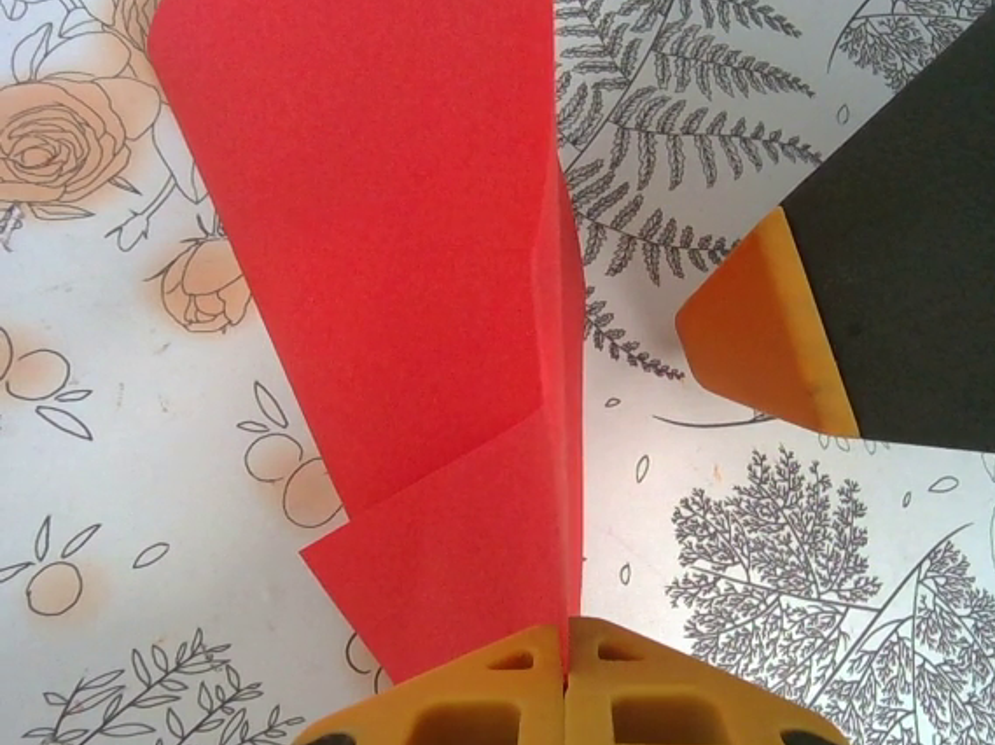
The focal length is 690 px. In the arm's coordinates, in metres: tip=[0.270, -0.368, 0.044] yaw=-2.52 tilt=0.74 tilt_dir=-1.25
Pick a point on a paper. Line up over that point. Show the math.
Paper: at (392, 278)
Spot straight below the gripper: (516, 637)
Error right in the picture ~ -0.025 m
Error up in the picture ~ 0.059 m
Picture right, in the arm's axes = (cos(yaw), sin(yaw)) = (cos(-2.52), sin(-2.52)) = (-0.813, -0.582)
Picture up, in the arm's axes = (-sin(yaw), cos(yaw)) = (0.582, -0.813)
Move = error right * picture right + error up * picture up = -0.025 * (-0.813, -0.582) + 0.059 * (0.582, -0.813) = (0.055, -0.033) m
Target = tip + move = (0.270, -0.368) + (0.055, -0.033) = (0.325, -0.401) m
Distance to move = sqrt(0.055**2 + (-0.033)**2) = 0.064 m
Already lined up (within 0.02 m)? 0.064 >= 0.02, so no
